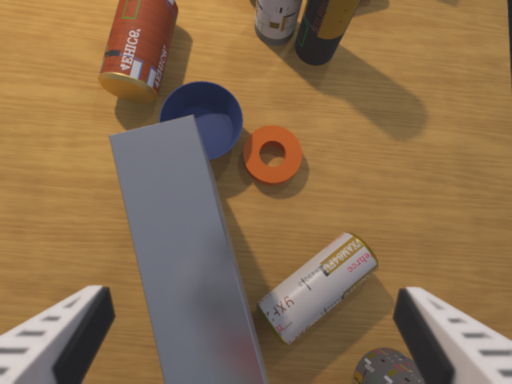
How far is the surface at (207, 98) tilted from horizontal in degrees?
69°.
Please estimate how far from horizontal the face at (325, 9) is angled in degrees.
90°.
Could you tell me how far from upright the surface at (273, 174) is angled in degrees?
90°.
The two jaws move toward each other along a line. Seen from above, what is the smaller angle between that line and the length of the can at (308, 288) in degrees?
38°.
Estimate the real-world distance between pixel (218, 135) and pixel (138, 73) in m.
0.11 m.
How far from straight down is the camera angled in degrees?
10°.
